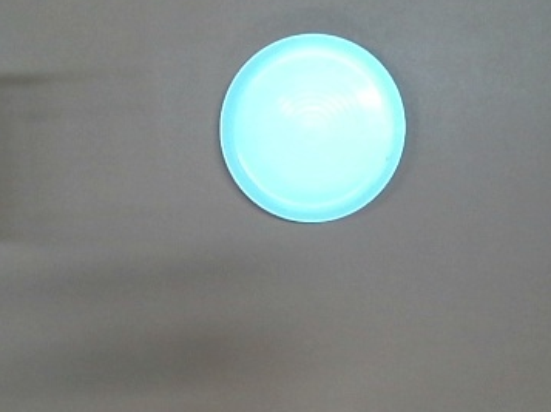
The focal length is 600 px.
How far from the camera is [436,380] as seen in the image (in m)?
0.636

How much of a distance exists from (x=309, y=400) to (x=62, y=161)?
0.366 metres

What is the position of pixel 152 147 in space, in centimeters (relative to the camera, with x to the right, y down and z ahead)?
(-12.7, -5.9, 62.0)

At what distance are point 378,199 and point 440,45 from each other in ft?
0.539

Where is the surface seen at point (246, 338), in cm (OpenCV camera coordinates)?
(-3.2, 14.3, 63.5)

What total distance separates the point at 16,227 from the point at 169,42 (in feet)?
0.823

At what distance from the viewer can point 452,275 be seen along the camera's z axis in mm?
626

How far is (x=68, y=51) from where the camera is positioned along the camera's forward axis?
24.15 inches

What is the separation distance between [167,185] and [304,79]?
17.7cm

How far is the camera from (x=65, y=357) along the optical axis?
0.639 metres

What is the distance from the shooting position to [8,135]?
2.037 ft

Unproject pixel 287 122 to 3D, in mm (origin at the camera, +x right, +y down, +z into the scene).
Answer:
(12, -83, 615)

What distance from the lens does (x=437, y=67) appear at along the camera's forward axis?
610mm

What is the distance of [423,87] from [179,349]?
0.374 m

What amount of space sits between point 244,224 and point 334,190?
0.099 metres

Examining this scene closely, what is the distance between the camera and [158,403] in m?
0.642

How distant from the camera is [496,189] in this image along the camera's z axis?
0.618m

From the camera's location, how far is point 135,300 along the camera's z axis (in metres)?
0.633
